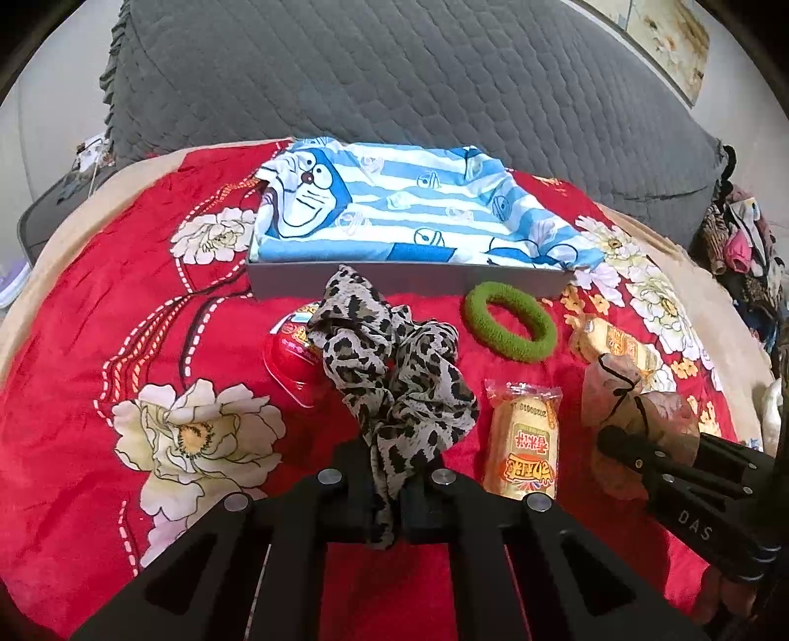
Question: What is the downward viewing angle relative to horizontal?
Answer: 49 deg

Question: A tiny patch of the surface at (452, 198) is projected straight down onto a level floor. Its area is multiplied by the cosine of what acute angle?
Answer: 2 deg

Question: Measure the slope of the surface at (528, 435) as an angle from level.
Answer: 3 deg

